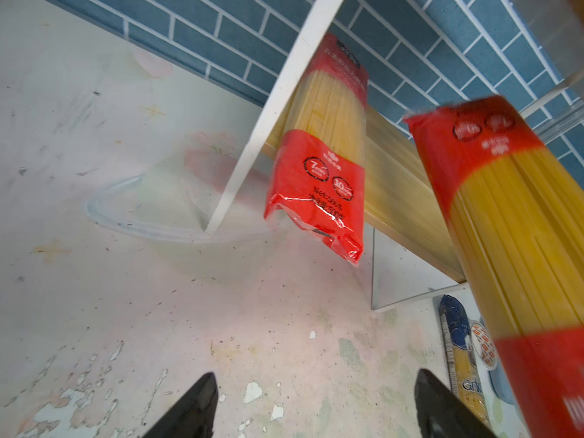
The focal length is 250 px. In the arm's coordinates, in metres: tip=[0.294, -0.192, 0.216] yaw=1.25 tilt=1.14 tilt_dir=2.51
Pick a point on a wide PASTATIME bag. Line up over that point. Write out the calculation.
Wide PASTATIME bag: pixel (576, 312)
Where the gripper would land: (197, 391)
Error right in the picture ≈ 0.115 m
Error up in the picture ≈ 0.027 m
Picture right, in the arm's axes = (cos(yaw), sin(yaw)) = (cos(1.25), sin(1.25)) = (0.315, 0.949)
Picture up, in the arm's axes = (-sin(yaw), cos(yaw)) = (-0.949, 0.315)
Move = error right × picture right + error up × picture up = 0.115 × (0.315, 0.949) + 0.027 × (-0.949, 0.315) = (0.011, 0.118) m
Target = tip + move = (0.294, -0.192) + (0.011, 0.118) = (0.305, -0.074) m
Distance to move = √(0.011² + 0.118²) = 0.119 m
Lined up before moving (within 0.02 m)? 0.119 ≥ 0.02, so no
